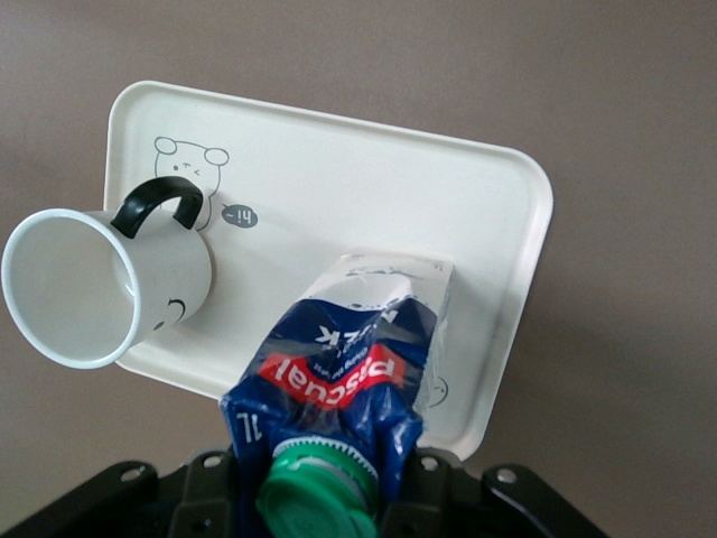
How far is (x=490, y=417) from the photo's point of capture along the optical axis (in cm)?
30.3

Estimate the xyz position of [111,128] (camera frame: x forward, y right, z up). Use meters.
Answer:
(0.309, -0.180, 0.103)

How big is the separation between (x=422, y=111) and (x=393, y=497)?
0.231 meters

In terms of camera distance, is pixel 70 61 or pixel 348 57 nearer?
pixel 348 57

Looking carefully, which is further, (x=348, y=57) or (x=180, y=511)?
(x=348, y=57)

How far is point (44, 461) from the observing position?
0.400 metres

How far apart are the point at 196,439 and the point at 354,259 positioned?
21.0 cm

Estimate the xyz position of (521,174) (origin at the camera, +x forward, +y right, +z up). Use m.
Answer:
(0.268, 0.099, 0.060)

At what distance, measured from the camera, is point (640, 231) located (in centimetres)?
26.2

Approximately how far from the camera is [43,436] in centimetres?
39.4

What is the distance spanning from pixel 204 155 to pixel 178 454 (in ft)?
0.817

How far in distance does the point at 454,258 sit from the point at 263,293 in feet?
0.456

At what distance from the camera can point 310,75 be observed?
28.5 centimetres

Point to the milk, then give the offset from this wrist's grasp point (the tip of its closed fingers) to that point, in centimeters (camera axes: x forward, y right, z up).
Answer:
(348,359), offset (-2.8, 0.7, 3.2)

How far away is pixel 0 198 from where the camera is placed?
35.5cm

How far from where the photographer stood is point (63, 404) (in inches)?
15.04

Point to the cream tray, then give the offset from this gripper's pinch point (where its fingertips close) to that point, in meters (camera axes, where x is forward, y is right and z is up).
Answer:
(336, 169), offset (0.127, -0.006, 0.127)

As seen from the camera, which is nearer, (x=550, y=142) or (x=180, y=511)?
(x=180, y=511)

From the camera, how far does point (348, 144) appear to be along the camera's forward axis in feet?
0.940
